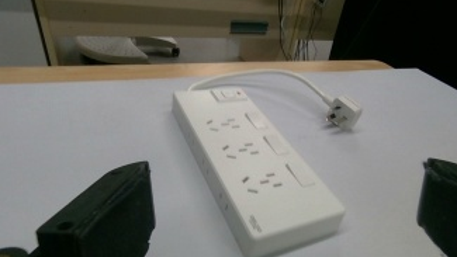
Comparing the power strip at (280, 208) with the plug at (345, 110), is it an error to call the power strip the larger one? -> no
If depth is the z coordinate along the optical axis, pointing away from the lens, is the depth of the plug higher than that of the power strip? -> yes
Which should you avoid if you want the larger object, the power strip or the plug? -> the plug
